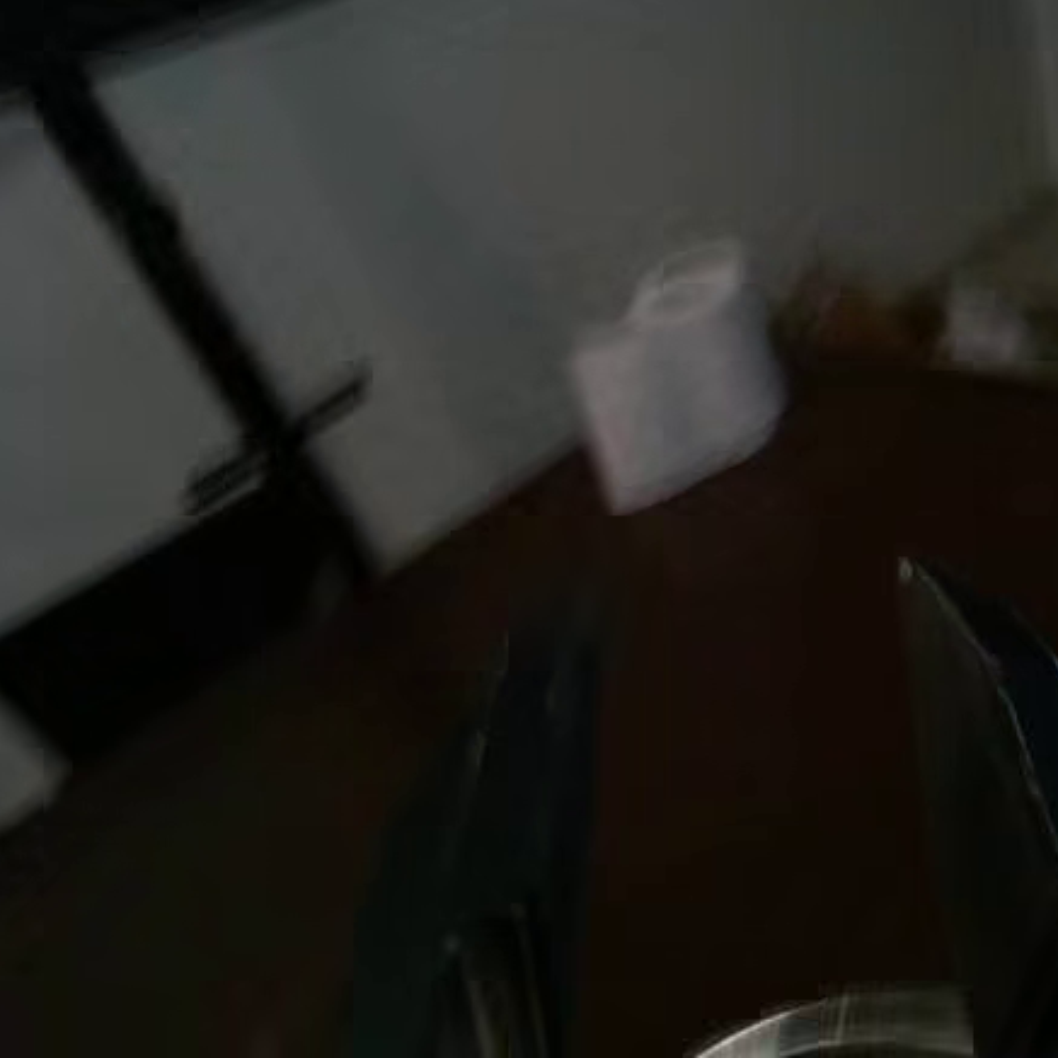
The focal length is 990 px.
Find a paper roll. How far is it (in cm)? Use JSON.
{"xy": [676, 369], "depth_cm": 54.3}
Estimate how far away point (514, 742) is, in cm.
8.0
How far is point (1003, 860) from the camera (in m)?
0.077
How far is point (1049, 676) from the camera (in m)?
0.084
